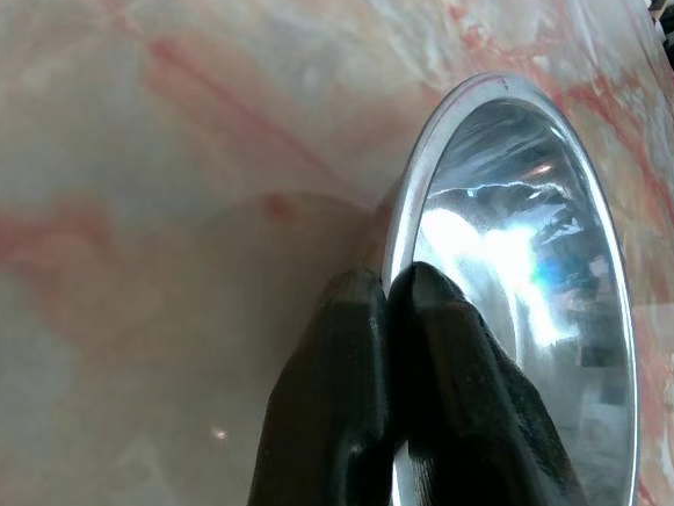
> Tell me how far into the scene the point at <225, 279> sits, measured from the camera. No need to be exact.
136 mm
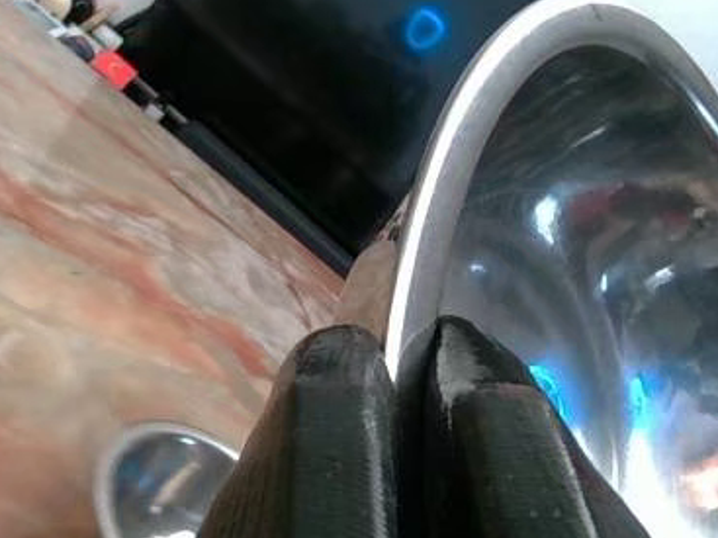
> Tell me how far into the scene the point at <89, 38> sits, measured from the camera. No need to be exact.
1349 mm
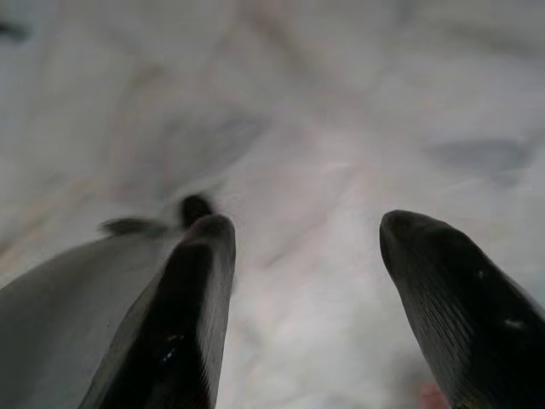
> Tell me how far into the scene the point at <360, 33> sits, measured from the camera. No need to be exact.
735 mm
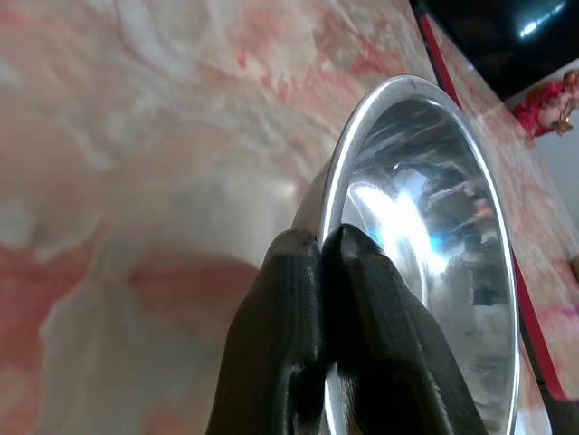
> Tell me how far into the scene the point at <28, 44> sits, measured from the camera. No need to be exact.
166 mm
